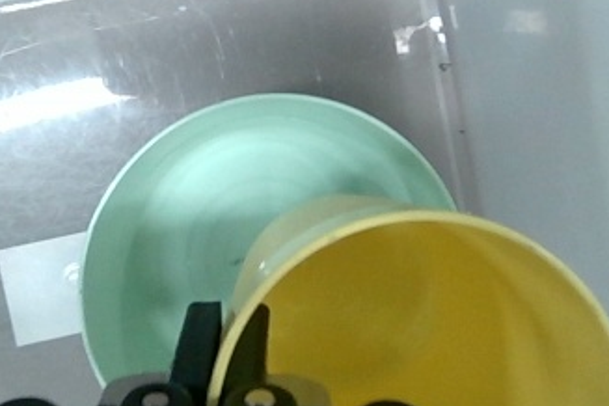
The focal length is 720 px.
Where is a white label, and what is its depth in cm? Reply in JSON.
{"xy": [41, 289], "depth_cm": 26.0}
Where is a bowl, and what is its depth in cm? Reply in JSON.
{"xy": [209, 205], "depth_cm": 23.4}
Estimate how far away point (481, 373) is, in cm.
18.4
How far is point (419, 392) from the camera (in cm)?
19.5
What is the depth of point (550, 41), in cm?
20.0
